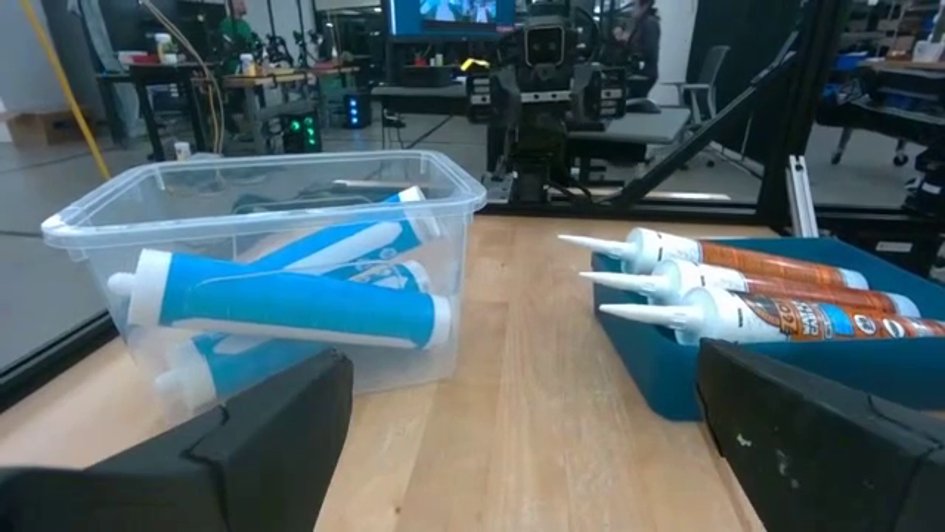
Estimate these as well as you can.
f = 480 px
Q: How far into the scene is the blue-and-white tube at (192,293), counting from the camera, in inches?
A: It's about 11.1 in away.
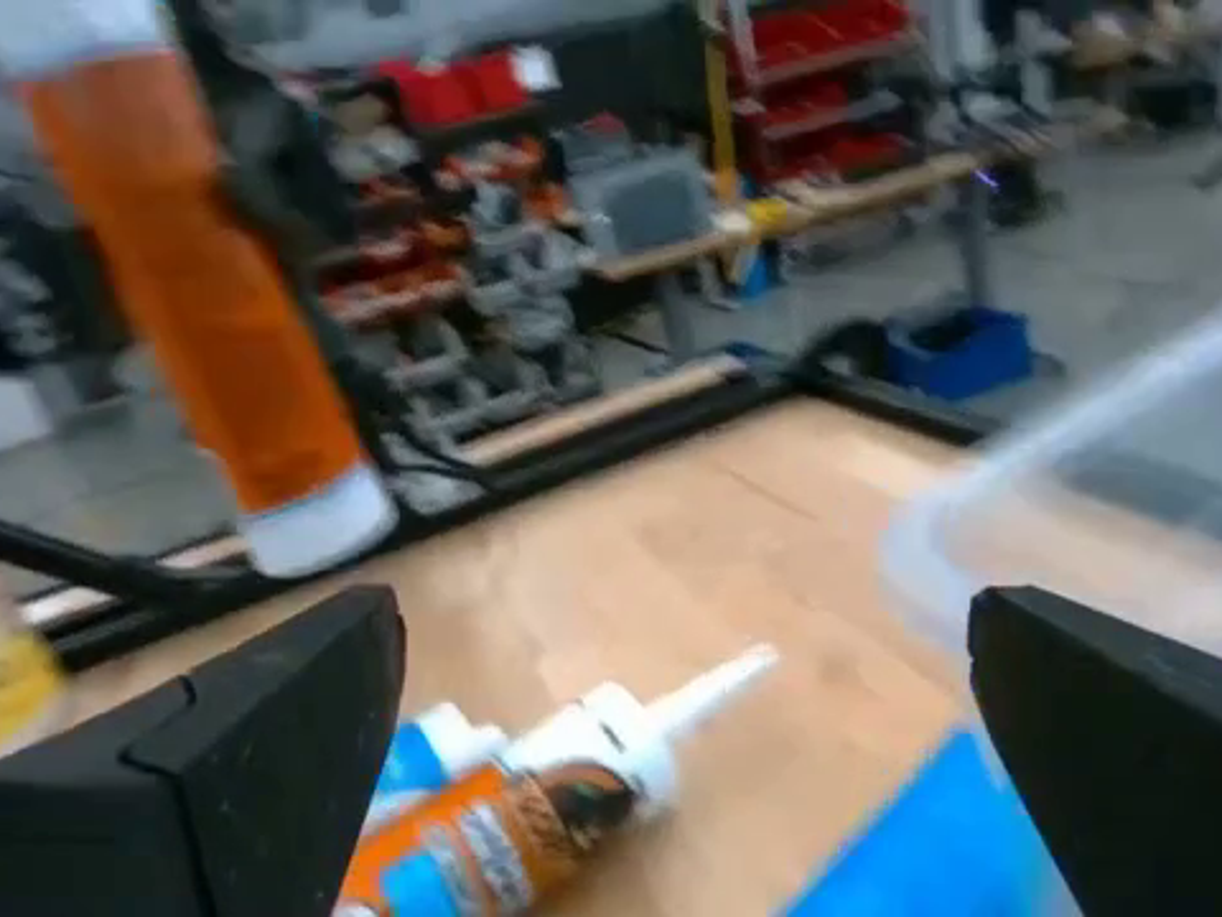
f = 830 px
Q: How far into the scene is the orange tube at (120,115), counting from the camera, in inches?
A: It's about 9.0 in away.
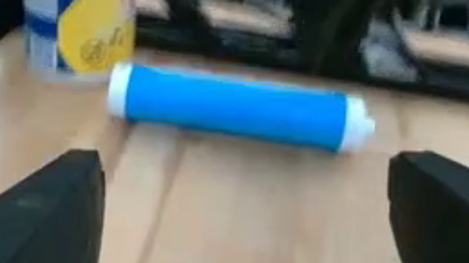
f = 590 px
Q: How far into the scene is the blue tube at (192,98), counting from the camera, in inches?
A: It's about 19.3 in away.
